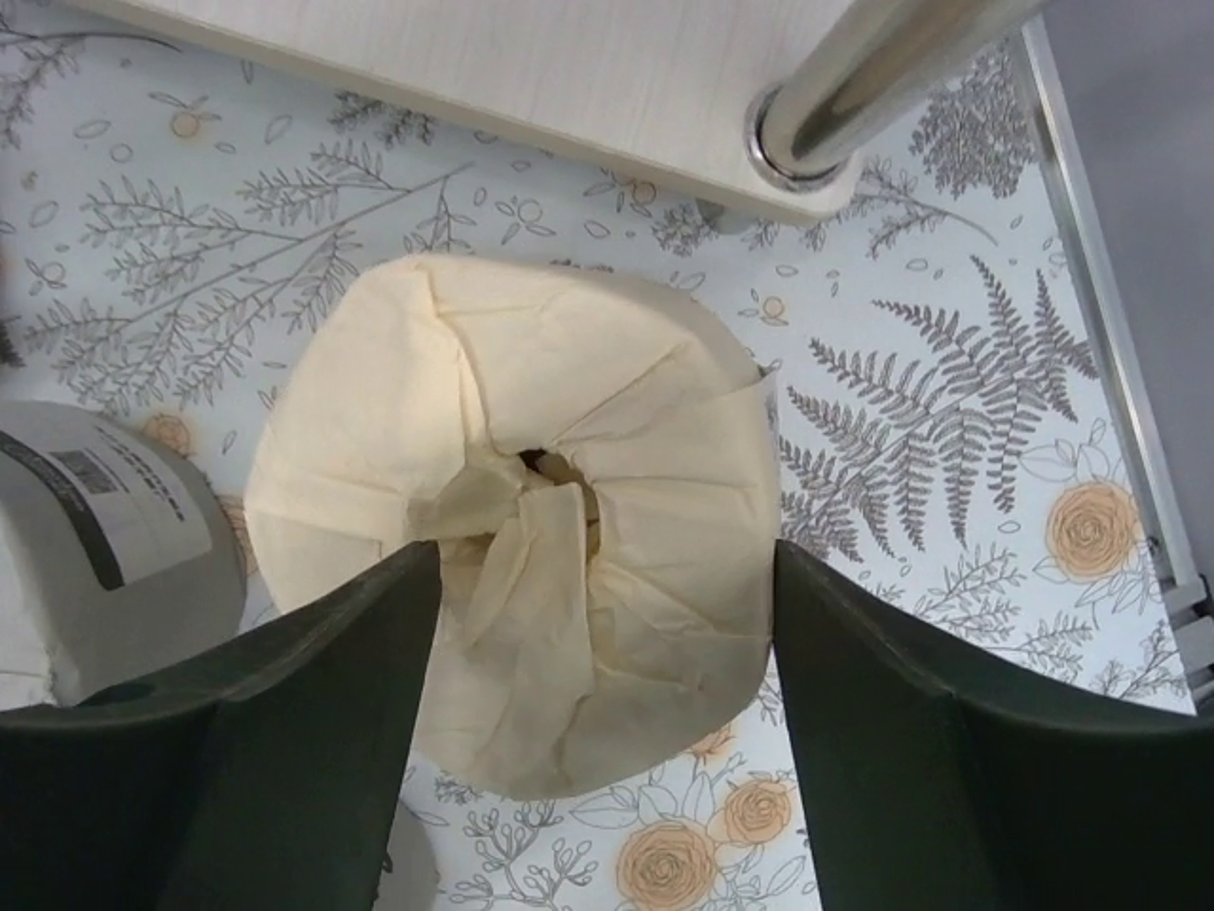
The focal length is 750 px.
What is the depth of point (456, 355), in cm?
14.3
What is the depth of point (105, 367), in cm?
24.7
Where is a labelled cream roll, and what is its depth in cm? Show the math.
Location: (558, 426)
Edges: (246, 509), (772, 550)
Size in the image = sqrt((772 - 246)^2 + (550 - 509)^2) = 528 px
Physical size: about 10.9 cm
Depth = focal length * physical size / size in the image = 750 * 10.9 / 528 = 15.5 cm
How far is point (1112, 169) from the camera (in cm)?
30.7
